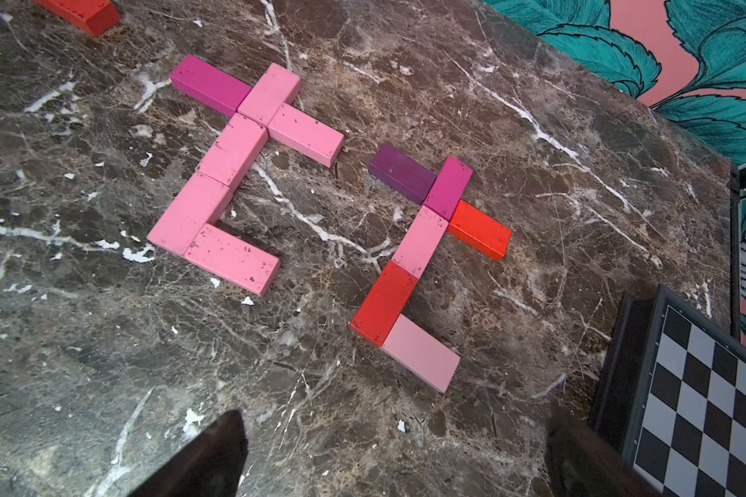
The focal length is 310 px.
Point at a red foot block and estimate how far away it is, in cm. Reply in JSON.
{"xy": [380, 308], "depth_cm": 24.9}
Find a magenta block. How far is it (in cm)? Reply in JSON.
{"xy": [204, 83], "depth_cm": 26.7}
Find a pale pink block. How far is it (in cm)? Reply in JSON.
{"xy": [417, 350], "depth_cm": 24.6}
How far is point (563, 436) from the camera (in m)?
0.09
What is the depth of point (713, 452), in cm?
25.7
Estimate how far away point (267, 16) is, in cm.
32.1
